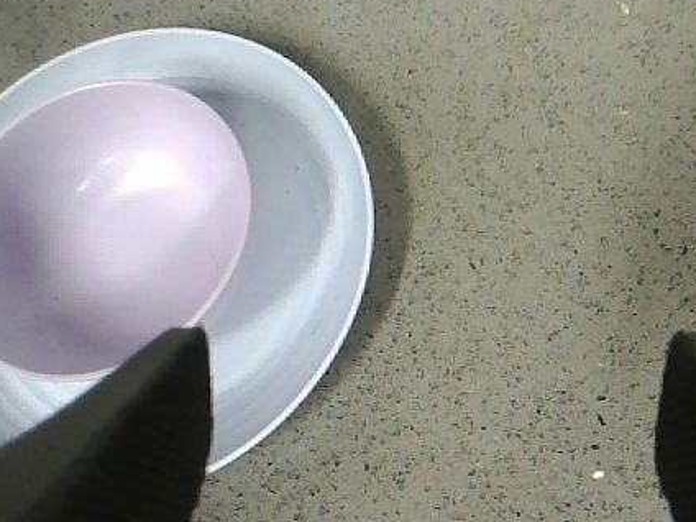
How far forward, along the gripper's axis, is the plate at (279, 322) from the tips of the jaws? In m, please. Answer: 0.221 m
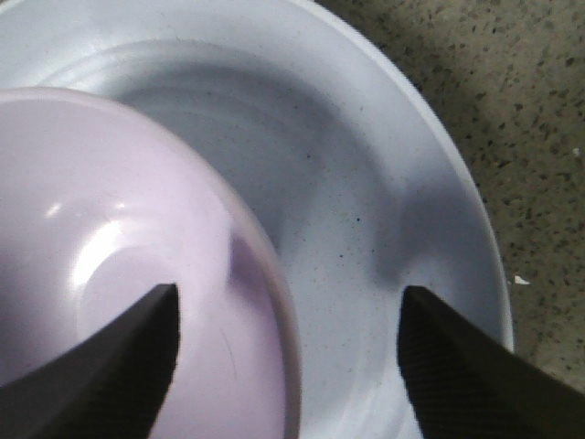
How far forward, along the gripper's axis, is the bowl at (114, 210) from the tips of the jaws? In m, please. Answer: 0.039 m
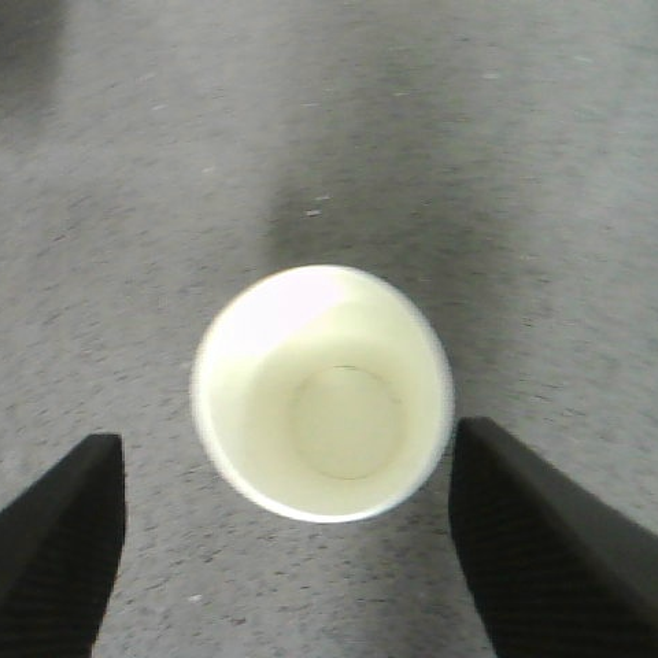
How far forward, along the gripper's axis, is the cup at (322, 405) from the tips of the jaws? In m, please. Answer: 0.213 m
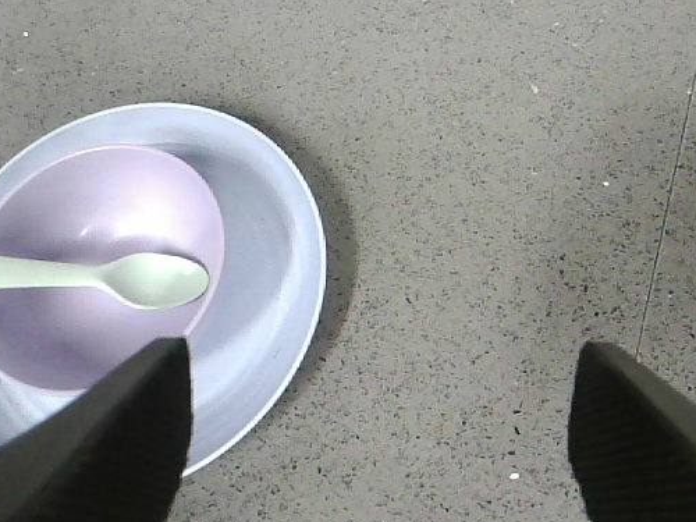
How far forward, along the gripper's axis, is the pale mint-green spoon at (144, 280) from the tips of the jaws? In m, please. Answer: 0.238 m
